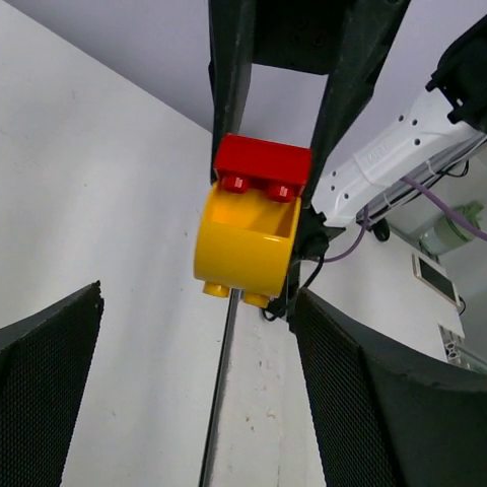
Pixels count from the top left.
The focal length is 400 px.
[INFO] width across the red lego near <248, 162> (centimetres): 1.7
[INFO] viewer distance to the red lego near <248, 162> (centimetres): 13.5
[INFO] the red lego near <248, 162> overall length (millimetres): 32
